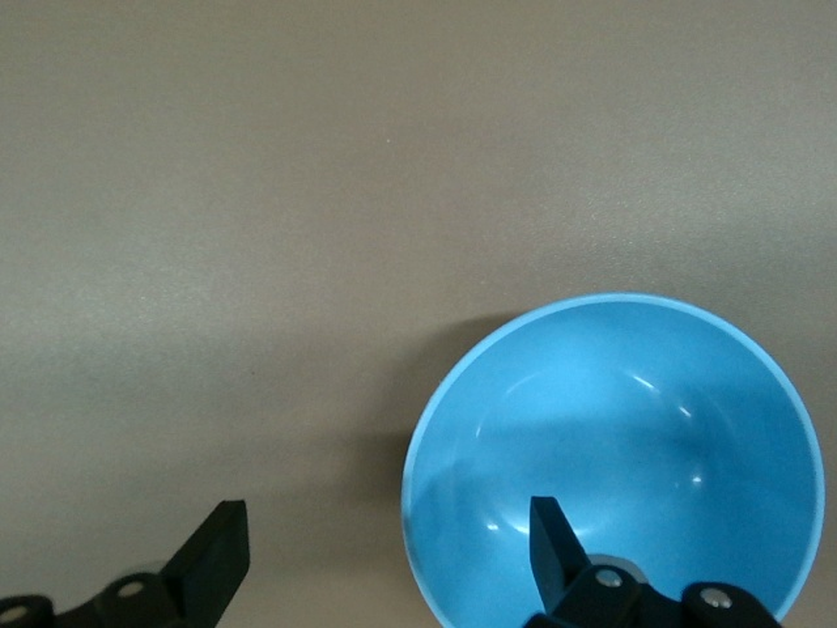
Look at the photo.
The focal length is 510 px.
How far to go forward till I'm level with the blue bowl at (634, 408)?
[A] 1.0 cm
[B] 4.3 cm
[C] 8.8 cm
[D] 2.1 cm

B

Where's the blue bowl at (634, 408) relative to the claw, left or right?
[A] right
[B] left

A

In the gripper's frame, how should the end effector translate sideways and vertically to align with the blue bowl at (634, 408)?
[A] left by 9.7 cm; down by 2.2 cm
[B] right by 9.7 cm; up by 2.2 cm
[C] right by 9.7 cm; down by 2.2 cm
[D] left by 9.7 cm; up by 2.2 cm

B

